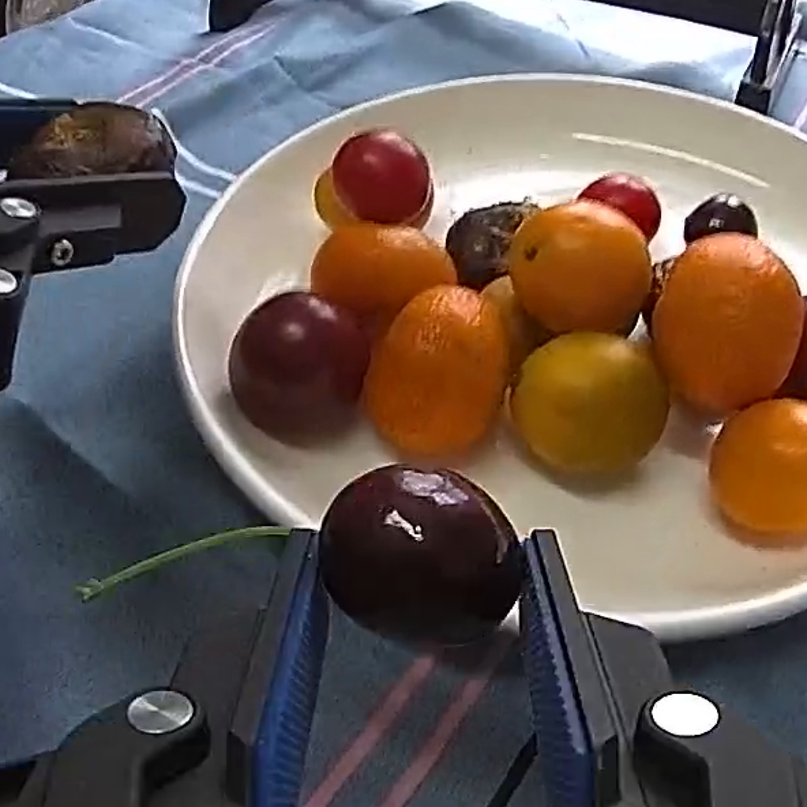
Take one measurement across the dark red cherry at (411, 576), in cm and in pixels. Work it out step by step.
True span ~ 2.6 cm
Opposite edges: (382, 635), (462, 476)
Apparent span = sqrt((462 - 382)**2 + (635 - 476)**2) = 178 px
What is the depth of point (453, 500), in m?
0.12
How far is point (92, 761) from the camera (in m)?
0.07
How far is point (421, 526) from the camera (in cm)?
11.3
